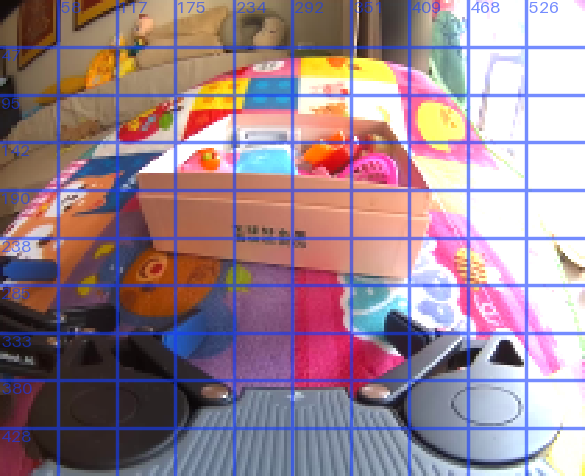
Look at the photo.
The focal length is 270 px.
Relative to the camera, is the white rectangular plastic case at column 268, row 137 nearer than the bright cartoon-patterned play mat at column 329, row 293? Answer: No
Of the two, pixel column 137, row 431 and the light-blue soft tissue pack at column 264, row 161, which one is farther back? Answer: light-blue soft tissue pack at column 264, row 161
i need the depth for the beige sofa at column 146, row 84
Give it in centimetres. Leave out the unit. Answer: 102.4
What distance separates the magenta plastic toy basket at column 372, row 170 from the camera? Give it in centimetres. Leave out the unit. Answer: 19.6
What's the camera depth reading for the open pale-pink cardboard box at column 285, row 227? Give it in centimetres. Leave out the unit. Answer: 16.9
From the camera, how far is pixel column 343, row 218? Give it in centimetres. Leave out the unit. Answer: 15.9
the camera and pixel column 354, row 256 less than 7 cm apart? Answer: No
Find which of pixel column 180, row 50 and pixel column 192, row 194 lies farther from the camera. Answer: pixel column 180, row 50
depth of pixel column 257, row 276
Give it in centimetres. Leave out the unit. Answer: 18.5
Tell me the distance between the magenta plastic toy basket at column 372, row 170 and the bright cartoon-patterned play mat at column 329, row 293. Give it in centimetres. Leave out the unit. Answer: 9.8
